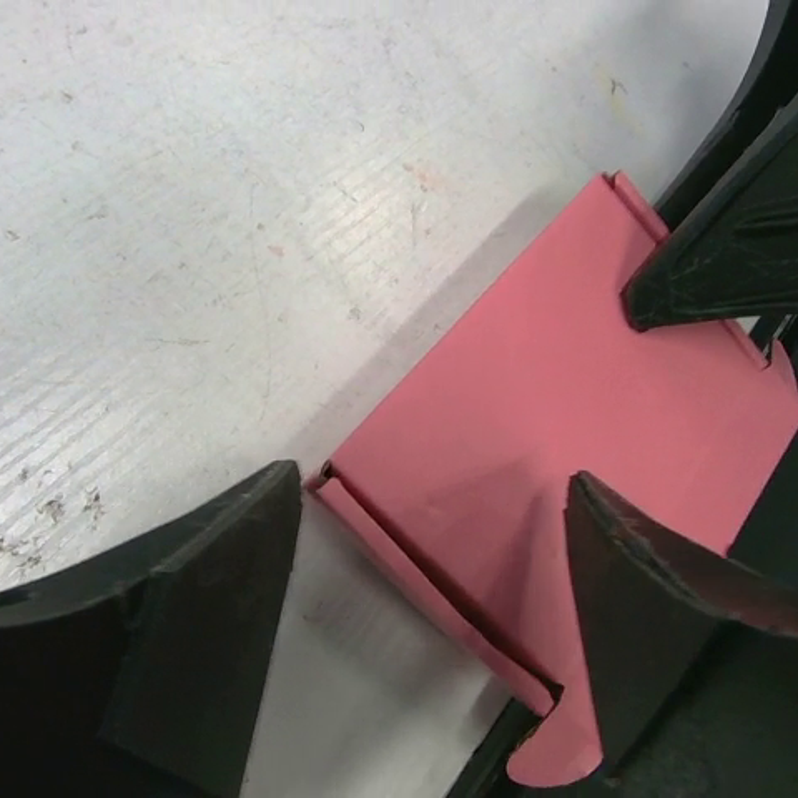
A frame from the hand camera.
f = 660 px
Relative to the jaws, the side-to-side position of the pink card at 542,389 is 1 inch to the right.
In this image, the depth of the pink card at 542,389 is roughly 7 inches.
